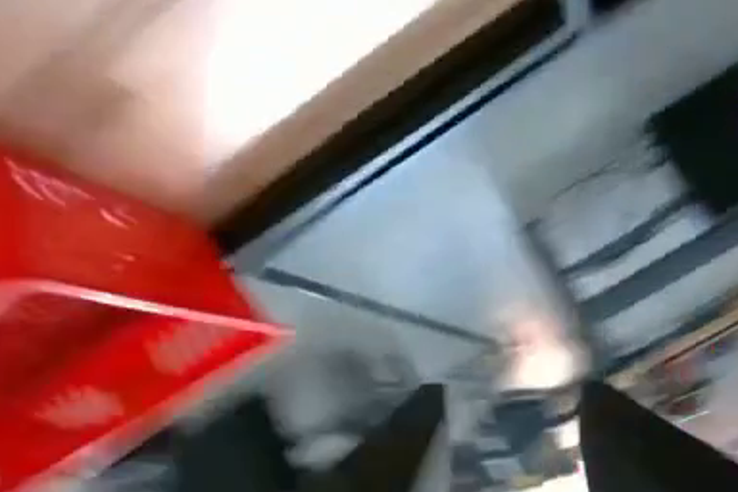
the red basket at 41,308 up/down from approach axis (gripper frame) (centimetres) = down by 3
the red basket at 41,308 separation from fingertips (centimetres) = 21
